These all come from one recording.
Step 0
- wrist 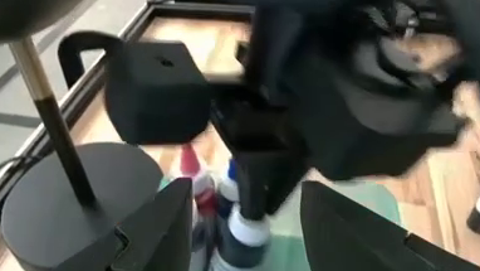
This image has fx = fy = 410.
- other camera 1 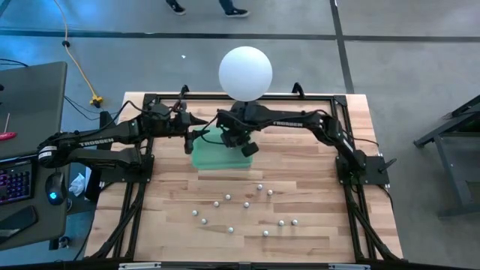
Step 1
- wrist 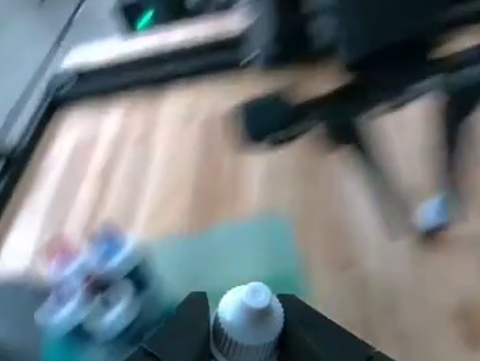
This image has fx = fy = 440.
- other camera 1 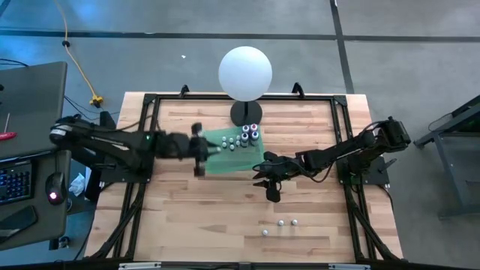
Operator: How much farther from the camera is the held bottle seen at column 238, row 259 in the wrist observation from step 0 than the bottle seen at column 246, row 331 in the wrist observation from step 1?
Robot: 0.184 metres
